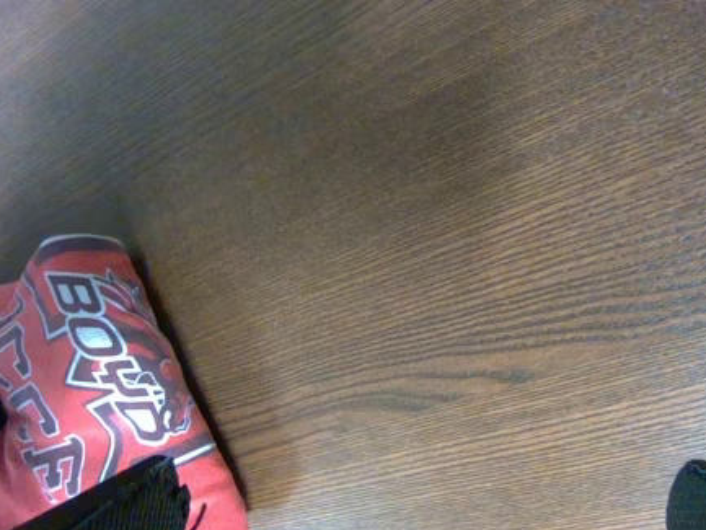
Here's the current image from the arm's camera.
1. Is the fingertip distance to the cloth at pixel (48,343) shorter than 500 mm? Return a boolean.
true
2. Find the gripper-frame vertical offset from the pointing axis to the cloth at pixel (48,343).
68 mm down
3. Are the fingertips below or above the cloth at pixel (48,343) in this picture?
below
